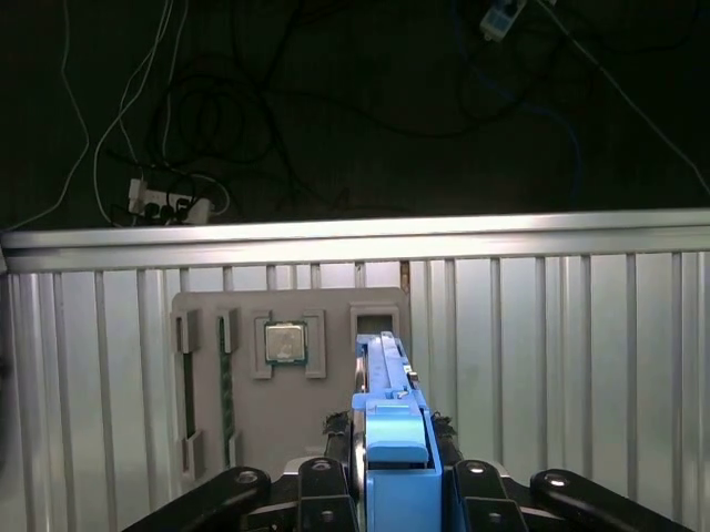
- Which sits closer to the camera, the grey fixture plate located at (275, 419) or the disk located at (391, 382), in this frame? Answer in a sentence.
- Comparing how far the grey fixture plate located at (275, 419) and the disk located at (391, 382) are from the camera, the nearer is the disk.
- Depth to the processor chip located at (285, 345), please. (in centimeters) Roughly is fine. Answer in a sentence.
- The distance between the lens and the processor chip located at (285, 345) is 37 centimeters.
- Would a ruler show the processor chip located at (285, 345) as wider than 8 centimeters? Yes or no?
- no
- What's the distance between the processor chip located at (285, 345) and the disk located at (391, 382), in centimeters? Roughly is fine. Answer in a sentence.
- Between the processor chip located at (285, 345) and the disk located at (391, 382), the distance is 23 centimeters.
